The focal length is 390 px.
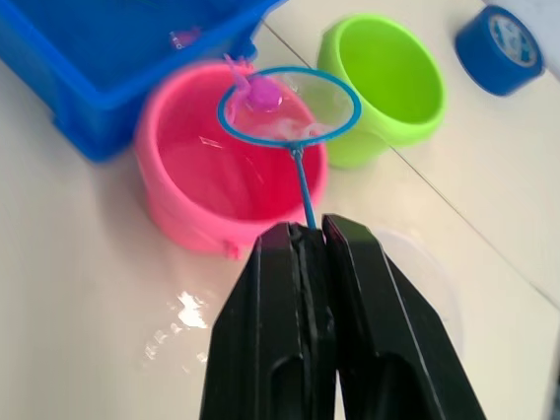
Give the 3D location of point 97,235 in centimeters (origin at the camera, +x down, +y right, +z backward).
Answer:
(1.7, -12.4, -26.3)

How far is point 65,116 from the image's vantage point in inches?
10.07

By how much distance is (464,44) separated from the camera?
1.647ft

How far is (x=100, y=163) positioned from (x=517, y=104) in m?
0.551

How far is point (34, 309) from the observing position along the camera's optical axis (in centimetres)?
23.7

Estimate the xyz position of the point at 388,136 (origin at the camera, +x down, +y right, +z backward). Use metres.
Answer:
(-0.054, 0.080, -0.282)

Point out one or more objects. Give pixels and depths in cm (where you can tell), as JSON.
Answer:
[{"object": "green bucket", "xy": [388, 84]}, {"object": "pink bucket", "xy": [202, 178], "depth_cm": 29.1}, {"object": "magenta fish", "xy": [262, 92], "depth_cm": 21.1}, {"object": "net", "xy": [287, 107]}]

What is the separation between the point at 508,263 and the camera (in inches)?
16.45

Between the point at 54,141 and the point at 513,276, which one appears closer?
the point at 54,141

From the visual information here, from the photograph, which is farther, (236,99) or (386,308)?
(236,99)

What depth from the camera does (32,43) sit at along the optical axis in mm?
209

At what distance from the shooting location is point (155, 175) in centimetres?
21.4

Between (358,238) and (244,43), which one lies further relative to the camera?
(244,43)

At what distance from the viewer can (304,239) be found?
0.264ft

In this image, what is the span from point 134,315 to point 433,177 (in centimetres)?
31.8

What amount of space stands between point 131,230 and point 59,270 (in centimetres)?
5.1

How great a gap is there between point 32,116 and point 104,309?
14.3cm

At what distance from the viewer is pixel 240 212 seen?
294 millimetres
